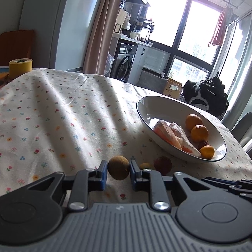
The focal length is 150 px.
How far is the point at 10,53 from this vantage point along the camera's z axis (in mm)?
647

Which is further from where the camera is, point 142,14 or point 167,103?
point 142,14

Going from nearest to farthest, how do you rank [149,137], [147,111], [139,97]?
[149,137] → [147,111] → [139,97]

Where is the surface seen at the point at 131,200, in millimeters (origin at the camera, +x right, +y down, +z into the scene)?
(7, 85, 150)

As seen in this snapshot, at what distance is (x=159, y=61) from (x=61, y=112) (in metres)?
2.80

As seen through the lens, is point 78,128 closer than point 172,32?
Yes

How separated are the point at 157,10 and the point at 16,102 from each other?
302.1 centimetres

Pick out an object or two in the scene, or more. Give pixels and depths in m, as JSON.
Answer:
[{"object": "brown longan", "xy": [118, 167], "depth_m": 0.135}]

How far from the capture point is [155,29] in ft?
7.63

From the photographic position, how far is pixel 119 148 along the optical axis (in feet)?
0.70

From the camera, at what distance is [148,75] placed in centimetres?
268.0

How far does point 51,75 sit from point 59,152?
1.089 ft

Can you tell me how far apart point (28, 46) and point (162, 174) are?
1.02m

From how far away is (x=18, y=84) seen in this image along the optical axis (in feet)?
0.90

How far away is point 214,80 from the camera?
3.491 ft

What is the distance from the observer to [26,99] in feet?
0.80

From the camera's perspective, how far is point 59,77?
1.280ft

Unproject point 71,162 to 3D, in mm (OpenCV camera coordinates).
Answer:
(-66, 45, 163)
